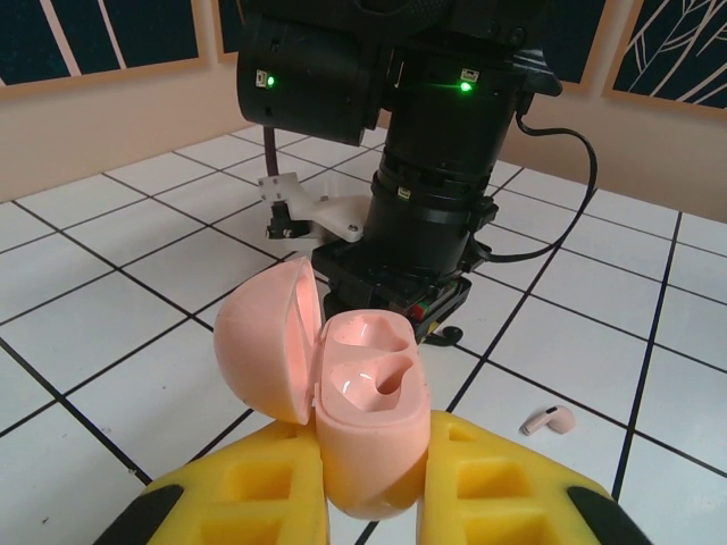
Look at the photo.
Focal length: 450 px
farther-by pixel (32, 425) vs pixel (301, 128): 5 cm.
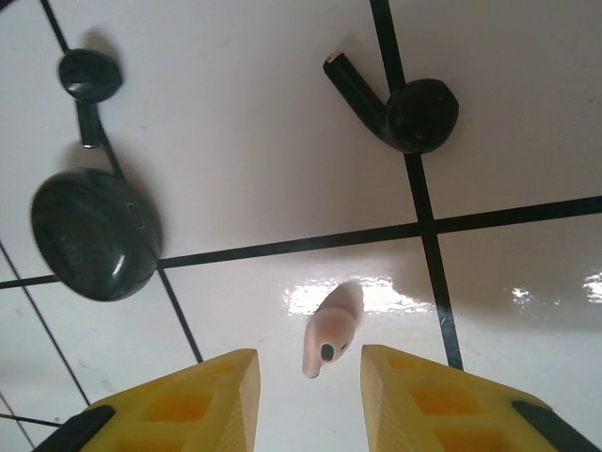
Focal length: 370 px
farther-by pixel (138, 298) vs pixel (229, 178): 4 cm.
